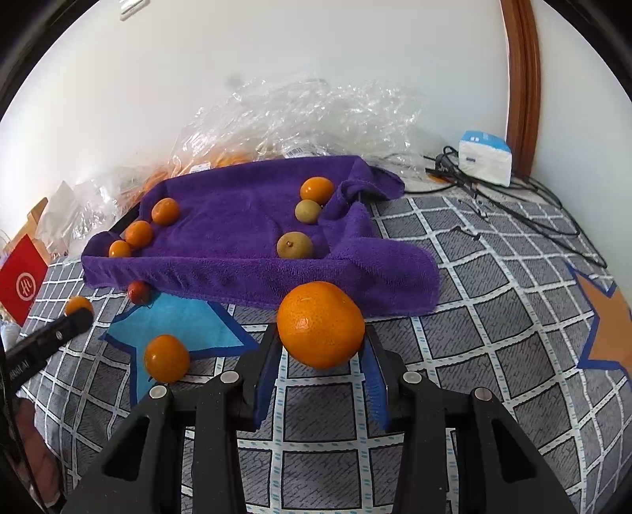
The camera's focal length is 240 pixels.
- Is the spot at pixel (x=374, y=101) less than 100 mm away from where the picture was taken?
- No
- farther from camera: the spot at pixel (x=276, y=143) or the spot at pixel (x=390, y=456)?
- The spot at pixel (x=276, y=143)
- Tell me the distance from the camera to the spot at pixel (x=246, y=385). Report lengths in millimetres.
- 72 mm
